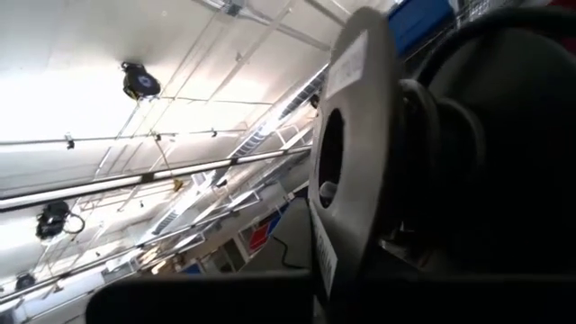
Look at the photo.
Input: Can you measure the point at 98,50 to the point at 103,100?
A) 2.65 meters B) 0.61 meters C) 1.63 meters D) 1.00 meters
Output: B
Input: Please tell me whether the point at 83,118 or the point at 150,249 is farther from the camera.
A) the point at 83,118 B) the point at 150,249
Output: B
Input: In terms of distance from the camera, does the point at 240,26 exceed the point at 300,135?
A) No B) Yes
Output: A
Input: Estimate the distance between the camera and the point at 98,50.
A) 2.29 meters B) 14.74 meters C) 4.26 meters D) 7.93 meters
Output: A
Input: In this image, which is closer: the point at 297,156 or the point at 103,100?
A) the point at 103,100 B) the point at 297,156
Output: A
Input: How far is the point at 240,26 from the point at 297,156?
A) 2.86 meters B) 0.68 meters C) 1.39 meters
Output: A
